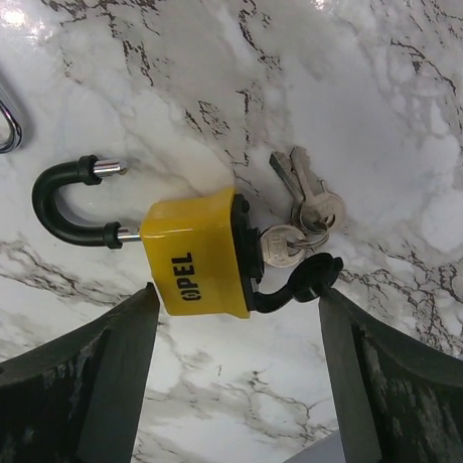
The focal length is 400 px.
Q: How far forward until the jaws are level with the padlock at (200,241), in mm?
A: That'd be 7 millimeters.
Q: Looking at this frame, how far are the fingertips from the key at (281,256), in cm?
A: Approximately 2 centimeters.
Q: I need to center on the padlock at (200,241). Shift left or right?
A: The padlock at (200,241)? left.
